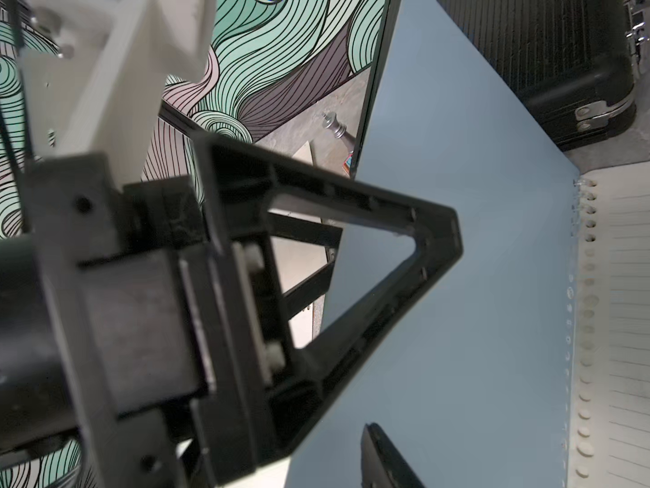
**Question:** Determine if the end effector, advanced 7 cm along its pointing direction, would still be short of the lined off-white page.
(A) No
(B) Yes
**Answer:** A

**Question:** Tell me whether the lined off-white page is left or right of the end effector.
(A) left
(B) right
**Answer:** B

